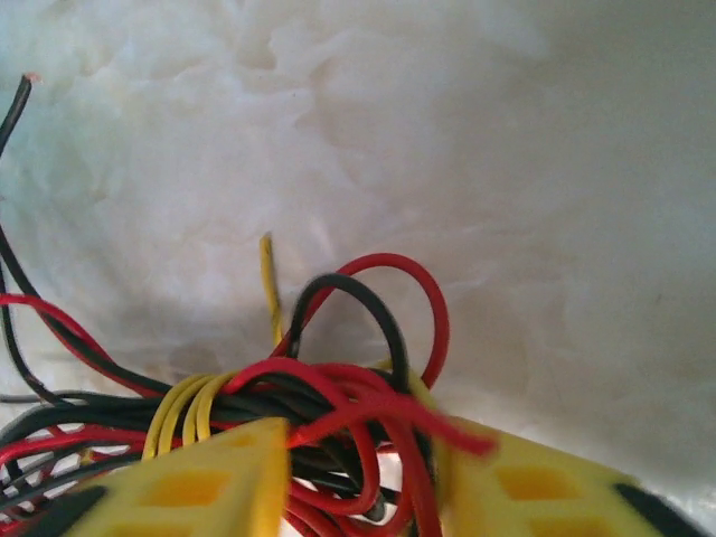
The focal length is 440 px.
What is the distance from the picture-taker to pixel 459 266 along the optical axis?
4.15 inches

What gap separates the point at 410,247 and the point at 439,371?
3.2 cm

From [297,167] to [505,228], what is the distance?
0.06 m

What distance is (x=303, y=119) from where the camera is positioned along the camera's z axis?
0.390 feet

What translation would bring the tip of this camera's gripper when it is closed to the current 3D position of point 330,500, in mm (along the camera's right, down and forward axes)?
(-7, 15, 3)

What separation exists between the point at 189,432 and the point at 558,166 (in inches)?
4.07

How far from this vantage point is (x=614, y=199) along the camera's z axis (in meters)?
0.09

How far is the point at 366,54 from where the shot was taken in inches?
4.26

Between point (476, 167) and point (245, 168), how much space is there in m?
0.07

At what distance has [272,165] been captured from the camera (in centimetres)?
12.6

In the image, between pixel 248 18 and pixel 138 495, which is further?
pixel 248 18

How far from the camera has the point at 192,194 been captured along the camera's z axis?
0.14m

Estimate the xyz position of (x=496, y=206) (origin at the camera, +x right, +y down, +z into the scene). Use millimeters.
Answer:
(31, -15, 100)

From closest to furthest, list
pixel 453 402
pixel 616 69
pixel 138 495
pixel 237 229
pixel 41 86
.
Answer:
pixel 138 495, pixel 616 69, pixel 453 402, pixel 237 229, pixel 41 86

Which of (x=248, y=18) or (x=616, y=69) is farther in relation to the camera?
(x=248, y=18)

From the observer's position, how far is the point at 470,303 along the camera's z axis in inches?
4.15

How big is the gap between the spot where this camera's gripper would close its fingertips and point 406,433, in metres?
0.01

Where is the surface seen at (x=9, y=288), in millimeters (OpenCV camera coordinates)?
(-160, 7, 199)

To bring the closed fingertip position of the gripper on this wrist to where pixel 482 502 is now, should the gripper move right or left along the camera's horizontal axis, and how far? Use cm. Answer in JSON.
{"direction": "right", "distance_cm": 1.7}

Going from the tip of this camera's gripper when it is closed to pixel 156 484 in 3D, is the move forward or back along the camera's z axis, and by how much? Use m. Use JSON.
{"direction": "back", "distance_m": 0.027}

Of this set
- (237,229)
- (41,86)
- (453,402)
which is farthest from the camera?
(41,86)

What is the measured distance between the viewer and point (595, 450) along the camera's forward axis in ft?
0.32

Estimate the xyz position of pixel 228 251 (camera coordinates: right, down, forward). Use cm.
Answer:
(-4.0, -0.7, 13.8)

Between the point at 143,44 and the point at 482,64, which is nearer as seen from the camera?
the point at 482,64

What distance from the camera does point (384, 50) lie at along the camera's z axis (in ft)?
0.35

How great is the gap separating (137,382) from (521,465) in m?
0.12
